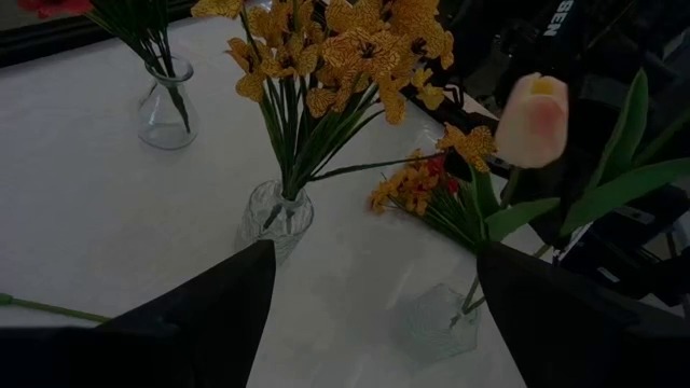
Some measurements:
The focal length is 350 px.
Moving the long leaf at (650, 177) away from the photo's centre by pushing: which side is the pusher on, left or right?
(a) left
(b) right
a
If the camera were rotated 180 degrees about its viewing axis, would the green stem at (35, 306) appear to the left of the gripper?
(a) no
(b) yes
a
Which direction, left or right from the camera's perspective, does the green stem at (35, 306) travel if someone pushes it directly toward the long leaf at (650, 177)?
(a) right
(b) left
a
